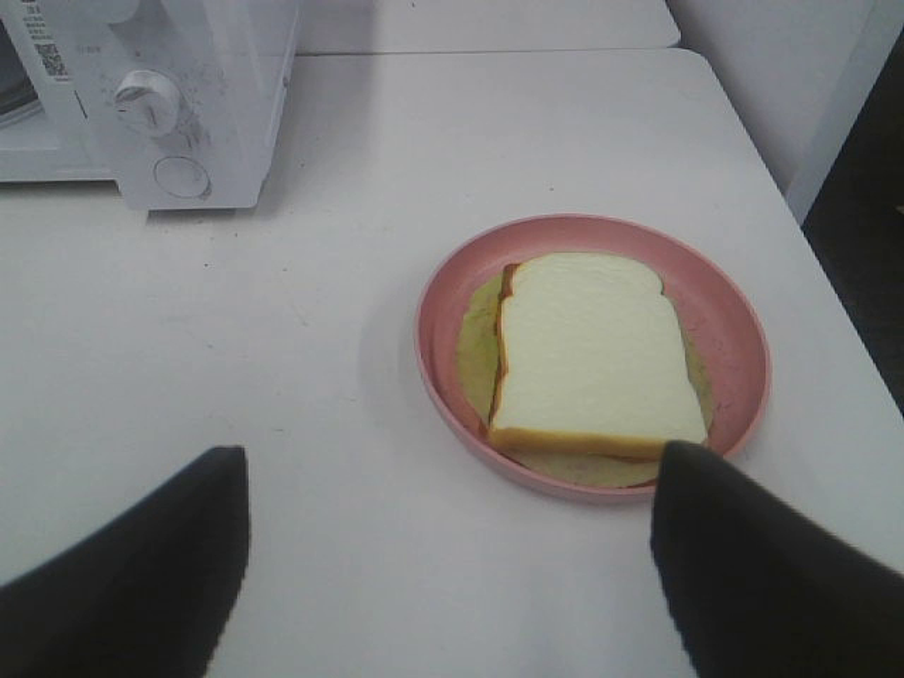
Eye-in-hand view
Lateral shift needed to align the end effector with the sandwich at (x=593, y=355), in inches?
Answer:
3.2 inches to the right.
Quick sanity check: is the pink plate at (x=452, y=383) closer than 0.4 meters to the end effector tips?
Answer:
Yes.
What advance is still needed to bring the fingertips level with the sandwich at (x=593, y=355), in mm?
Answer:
247 millimeters.
